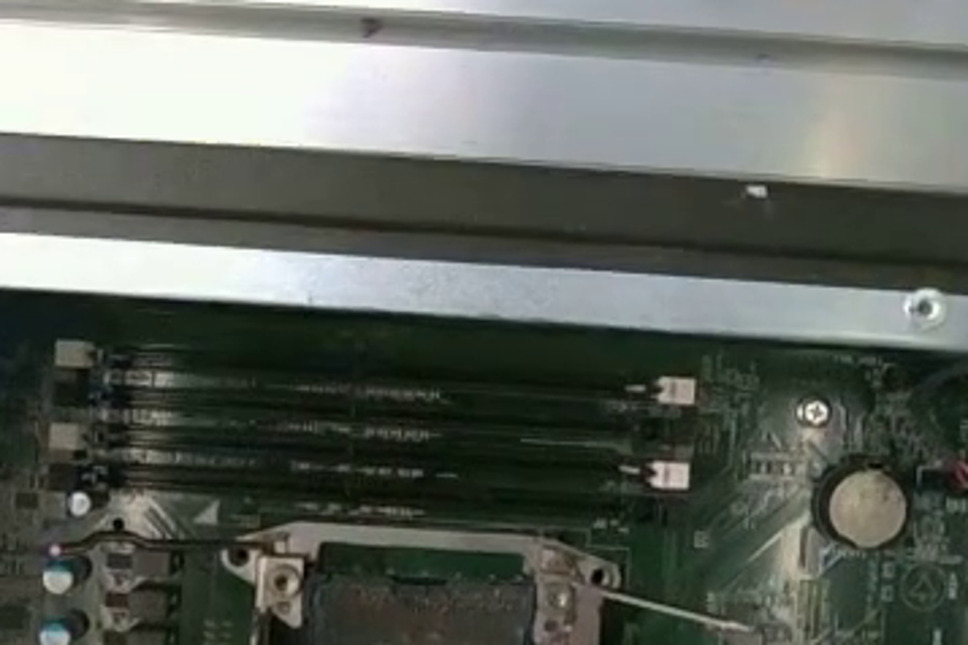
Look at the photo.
Q: If a person looks straight into the lens, is the coin battery @ (866, 505) on their left side relative to the socket?
A: yes
Q: A speaker who always confuses left and right asks for 'the left one' of the coin battery @ (866, 505) and the socket in this picture. Which do they actually want, the coin battery @ (866, 505) or the socket?
A: the coin battery
